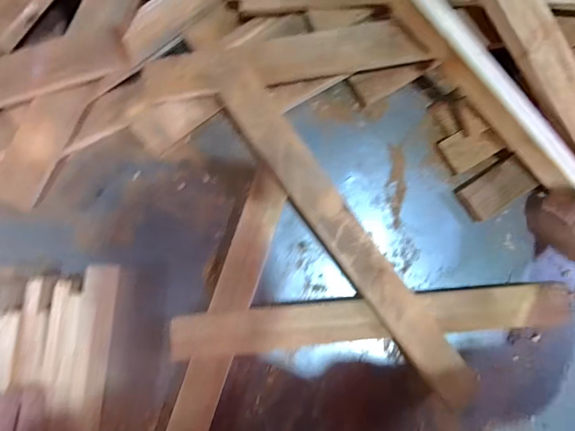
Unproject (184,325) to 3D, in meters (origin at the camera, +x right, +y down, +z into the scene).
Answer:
(-0.125, 0.134, 0.447)

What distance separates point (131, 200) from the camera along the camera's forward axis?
0.515 m

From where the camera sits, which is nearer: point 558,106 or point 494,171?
point 558,106

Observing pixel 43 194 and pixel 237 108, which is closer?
pixel 237 108

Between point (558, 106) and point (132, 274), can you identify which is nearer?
point (558, 106)

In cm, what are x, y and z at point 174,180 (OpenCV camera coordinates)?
(-15.8, -5.0, 51.8)

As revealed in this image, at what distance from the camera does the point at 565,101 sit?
434mm

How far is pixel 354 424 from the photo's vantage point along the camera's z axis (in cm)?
48.4

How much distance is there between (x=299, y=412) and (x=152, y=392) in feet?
0.646

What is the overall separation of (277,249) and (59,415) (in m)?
0.329

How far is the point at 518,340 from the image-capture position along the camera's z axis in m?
0.484

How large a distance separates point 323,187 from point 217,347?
24.0 cm

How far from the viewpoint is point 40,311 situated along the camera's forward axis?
46.1 cm

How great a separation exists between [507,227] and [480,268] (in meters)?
0.067

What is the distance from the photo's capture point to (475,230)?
0.500 meters

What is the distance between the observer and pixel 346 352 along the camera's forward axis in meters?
0.488

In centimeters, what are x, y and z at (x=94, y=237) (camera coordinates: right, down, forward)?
(-26.7, 3.1, 50.9)

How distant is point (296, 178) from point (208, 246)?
16.4 centimetres

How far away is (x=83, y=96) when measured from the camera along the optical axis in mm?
475

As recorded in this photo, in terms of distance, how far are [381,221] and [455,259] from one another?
0.113 m

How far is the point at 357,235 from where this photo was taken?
1.437ft
